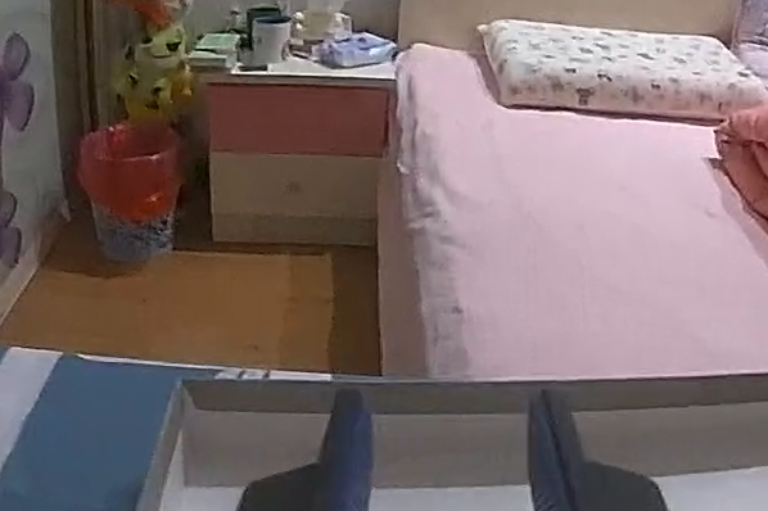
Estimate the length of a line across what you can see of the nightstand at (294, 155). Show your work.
True size ≈ 45.5 cm
Edge pixels: (292, 242), (298, 56)
Size in the image = √((298 - 292)² + (242 - 56)²) = 186 px
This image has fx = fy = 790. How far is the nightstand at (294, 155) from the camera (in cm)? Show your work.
Depth = focal length · true size / size in the image = 790 · 45.5 / 186 = 193.3 cm
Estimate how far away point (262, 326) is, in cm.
162.4
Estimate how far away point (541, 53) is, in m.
1.745
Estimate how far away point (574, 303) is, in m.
1.005
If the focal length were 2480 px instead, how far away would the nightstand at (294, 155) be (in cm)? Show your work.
Depth = focal length · true size / size in the image = 2480 · 45.5 / 186 = 606.7 cm
